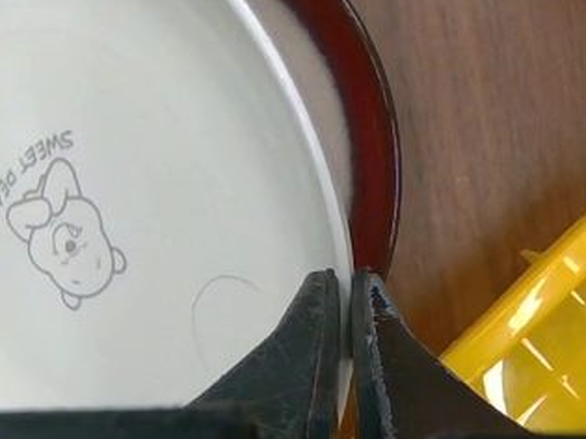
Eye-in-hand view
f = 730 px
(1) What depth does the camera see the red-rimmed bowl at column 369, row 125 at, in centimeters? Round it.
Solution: 23
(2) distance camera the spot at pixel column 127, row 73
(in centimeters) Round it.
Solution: 18
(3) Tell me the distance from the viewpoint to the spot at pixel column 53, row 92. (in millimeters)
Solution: 194
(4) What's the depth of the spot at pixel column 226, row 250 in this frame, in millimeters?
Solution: 182
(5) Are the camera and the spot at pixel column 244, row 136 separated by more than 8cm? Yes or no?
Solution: yes
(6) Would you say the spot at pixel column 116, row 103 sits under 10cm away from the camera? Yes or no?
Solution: no
